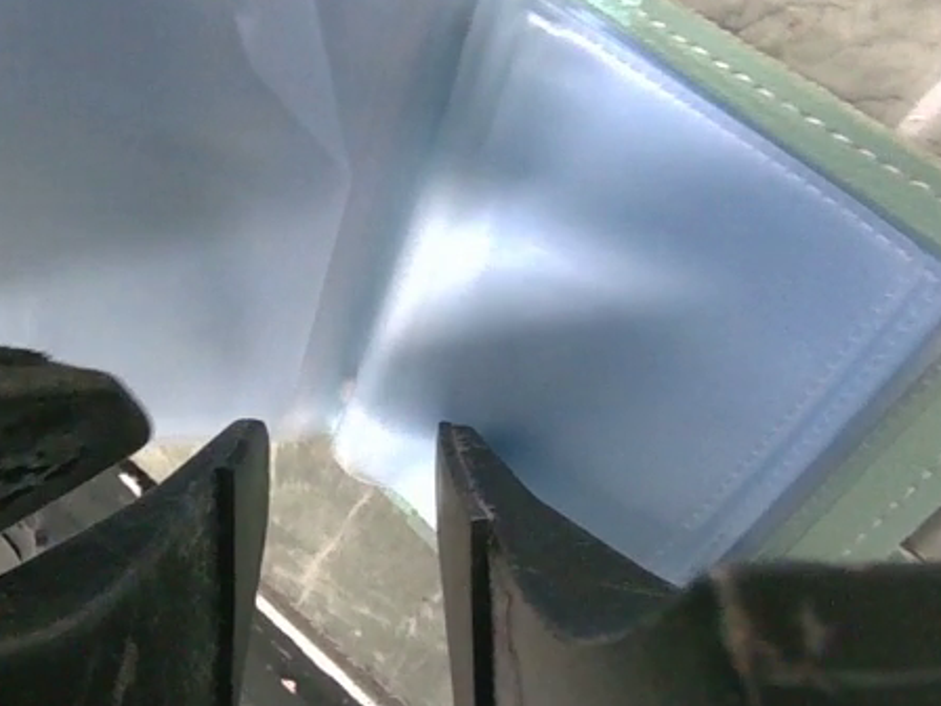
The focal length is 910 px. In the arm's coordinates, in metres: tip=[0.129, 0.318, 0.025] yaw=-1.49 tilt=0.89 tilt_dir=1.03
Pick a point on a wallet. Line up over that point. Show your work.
Wallet: pixel (387, 190)
Spot straight below the gripper: (412, 419)
Error right in the image ≈ -0.001 m
Error up in the image ≈ 0.041 m
Image right, in the arm's axes = (cos(yaw), sin(yaw)) = (cos(-1.49), sin(-1.49)) = (0.081, -0.997)
Image up, in the arm's axes = (-sin(yaw), cos(yaw)) = (0.997, 0.081)
Move = error right * image right + error up * image up = -0.001 * (0.081, -0.997) + 0.041 * (0.997, 0.081) = (0.041, 0.004) m
New position = tip + move = (0.129, 0.318) + (0.041, 0.004) = (0.170, 0.322) m
Length of the move = sqrt(0.041^2 + 0.004^2) = 0.041 m
Lined up before moving (within 0.02 m)? 0.041 >= 0.02, so no
